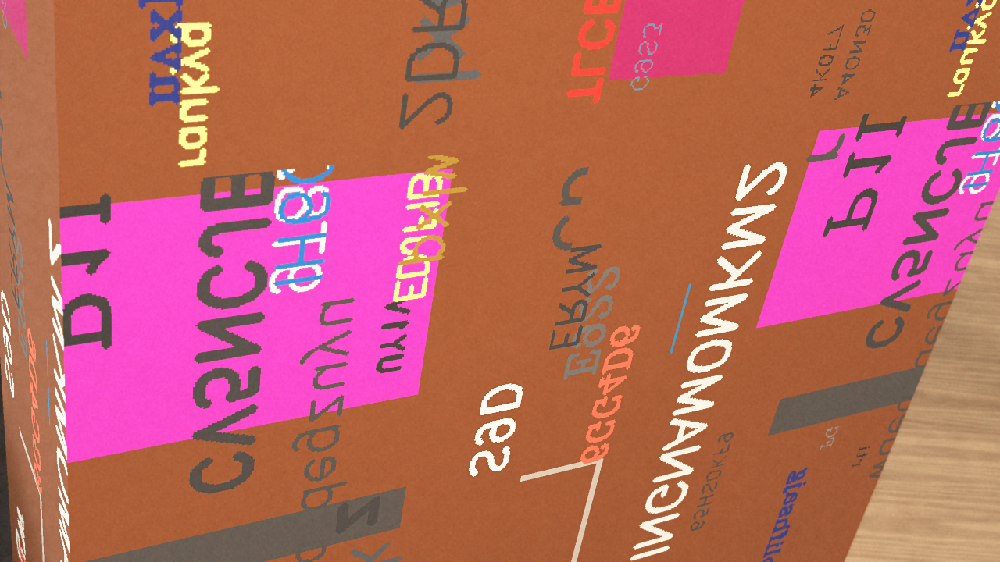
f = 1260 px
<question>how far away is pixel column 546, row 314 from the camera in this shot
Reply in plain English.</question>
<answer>The image puts pixel column 546, row 314 at a depth of 21.0 cm.</answer>
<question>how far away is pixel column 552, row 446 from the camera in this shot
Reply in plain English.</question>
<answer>The image puts pixel column 552, row 446 at a depth of 22.9 cm.</answer>
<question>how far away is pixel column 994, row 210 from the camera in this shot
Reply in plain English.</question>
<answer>The image puts pixel column 994, row 210 at a depth of 214.6 cm.</answer>
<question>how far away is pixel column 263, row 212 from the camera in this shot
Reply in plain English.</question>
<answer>The image puts pixel column 263, row 212 at a depth of 17.2 cm.</answer>
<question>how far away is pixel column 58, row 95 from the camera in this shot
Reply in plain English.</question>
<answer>The image puts pixel column 58, row 95 at a depth of 14.9 cm.</answer>
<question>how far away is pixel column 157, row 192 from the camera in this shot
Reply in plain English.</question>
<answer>The image puts pixel column 157, row 192 at a depth of 16.2 cm.</answer>
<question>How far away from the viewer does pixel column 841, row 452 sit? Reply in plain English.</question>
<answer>The distance between the lens and pixel column 841, row 452 is 27.9 cm.</answer>
